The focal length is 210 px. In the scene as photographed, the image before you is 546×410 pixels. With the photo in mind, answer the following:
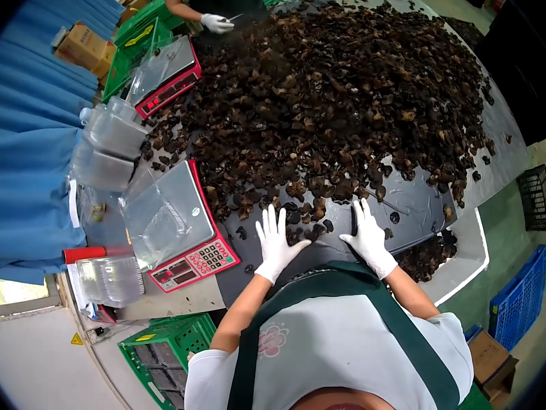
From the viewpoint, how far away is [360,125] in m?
0.48

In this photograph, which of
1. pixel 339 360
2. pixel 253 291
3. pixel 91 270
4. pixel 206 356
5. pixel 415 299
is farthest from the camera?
pixel 91 270

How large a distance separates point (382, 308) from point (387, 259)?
0.20 m

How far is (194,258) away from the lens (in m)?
0.52

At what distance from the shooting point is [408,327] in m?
0.18

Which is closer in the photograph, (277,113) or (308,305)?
(308,305)

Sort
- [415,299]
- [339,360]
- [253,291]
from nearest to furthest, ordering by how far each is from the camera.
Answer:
[339,360]
[415,299]
[253,291]

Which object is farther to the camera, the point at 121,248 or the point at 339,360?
the point at 121,248

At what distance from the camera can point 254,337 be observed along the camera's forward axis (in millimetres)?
246

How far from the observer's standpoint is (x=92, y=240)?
29.66 inches

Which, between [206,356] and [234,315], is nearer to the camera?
[206,356]

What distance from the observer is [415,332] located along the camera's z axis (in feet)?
0.57

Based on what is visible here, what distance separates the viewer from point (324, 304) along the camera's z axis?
259 mm

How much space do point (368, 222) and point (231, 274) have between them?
381 mm

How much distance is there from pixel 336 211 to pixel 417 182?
252 mm

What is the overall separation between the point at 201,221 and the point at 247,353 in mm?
331

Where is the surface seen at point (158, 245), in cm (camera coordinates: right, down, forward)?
(-30.6, 10.7, 49.7)

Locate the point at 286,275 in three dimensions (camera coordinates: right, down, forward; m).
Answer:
(0.035, 0.176, 0.507)

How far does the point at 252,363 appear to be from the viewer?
8.03 inches

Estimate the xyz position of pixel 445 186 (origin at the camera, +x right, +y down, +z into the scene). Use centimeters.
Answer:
(47.9, -5.5, 43.7)

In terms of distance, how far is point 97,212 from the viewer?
2.137 ft

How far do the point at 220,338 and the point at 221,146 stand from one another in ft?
1.57

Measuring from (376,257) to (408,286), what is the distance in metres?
0.10
